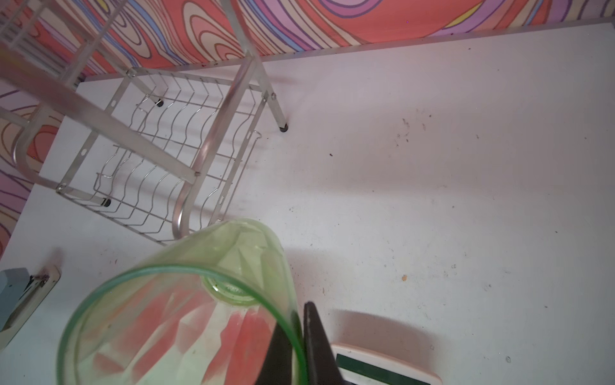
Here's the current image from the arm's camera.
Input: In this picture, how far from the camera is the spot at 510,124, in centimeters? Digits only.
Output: 31.7
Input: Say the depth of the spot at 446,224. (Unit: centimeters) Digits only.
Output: 29.7
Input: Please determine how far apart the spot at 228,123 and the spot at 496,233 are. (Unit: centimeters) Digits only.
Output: 36.4
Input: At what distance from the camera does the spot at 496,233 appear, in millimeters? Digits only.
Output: 281
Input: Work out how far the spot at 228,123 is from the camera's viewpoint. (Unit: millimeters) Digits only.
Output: 247
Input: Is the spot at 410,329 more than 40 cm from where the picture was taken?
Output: No.
